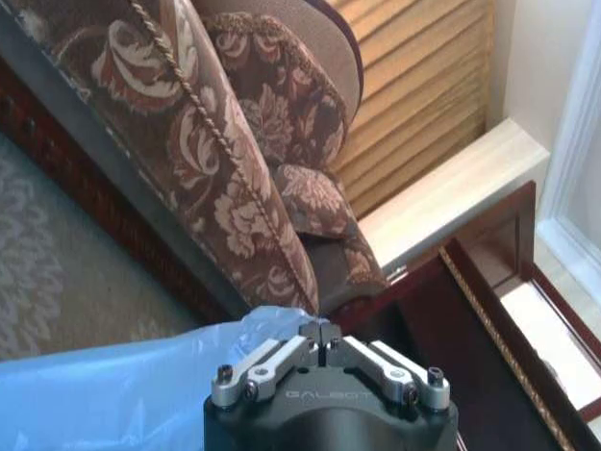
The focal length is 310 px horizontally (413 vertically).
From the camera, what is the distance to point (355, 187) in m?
3.42

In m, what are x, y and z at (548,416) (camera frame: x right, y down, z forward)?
(0.403, 0.233, 0.500)

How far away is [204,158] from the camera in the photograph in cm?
69.7

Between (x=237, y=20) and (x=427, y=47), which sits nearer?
(x=237, y=20)

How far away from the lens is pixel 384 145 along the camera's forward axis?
3.17 metres

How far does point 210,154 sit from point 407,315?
0.50 m

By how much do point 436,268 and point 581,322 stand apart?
2794 millimetres

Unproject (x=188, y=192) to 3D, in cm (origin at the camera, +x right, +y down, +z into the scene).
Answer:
(-25.3, -5.6, 71.3)

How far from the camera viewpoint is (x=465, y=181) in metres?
2.74

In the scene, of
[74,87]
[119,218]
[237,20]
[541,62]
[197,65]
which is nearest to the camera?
[74,87]

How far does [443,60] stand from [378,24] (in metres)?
0.78

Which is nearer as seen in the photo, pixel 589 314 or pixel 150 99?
pixel 150 99

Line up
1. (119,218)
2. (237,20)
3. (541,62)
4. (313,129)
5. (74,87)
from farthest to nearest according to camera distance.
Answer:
(541,62) > (313,129) > (237,20) > (119,218) > (74,87)

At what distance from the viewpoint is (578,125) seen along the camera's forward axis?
2.35 meters

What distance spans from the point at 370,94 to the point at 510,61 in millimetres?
1198

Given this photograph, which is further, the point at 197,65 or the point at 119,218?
the point at 119,218

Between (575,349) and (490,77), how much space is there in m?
1.91

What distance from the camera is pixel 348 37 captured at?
1.78 metres

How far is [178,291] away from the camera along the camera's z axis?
3.133 ft

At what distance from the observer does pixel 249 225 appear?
2.750 feet

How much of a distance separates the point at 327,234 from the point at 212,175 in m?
0.70

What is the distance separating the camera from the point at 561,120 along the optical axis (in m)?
2.37

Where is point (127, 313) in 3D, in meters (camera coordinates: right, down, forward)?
(-0.480, 0.184, 0.866)
